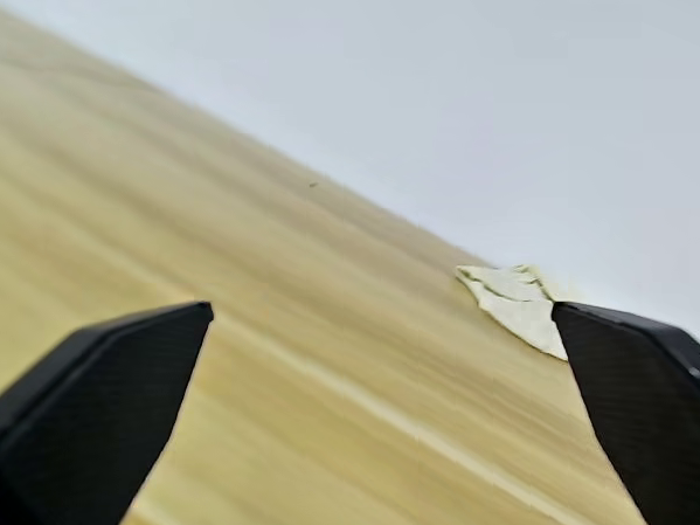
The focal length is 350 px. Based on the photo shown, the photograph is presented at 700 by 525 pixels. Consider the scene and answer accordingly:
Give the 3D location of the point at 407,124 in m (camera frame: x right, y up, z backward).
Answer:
(0.084, 0.201, -0.531)

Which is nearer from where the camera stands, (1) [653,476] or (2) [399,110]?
(1) [653,476]

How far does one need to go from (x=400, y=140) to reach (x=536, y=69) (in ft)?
0.632

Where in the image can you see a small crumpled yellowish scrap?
[512,299]

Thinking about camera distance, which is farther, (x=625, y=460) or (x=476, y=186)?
(x=476, y=186)

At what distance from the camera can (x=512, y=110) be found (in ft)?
1.622

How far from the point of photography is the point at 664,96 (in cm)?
45.2

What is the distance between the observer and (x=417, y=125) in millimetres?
528

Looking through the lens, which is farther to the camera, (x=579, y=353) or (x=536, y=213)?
(x=536, y=213)

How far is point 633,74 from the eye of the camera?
0.451 metres

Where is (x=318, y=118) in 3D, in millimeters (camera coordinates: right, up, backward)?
(-49, 221, -559)

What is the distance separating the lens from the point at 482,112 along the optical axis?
1.650ft

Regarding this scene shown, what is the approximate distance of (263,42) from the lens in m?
0.529

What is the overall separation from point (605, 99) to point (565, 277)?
24.8 cm

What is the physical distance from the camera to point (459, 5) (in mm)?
468

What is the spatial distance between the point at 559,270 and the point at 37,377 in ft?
2.042

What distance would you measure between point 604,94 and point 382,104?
0.942 ft

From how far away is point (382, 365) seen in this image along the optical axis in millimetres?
261
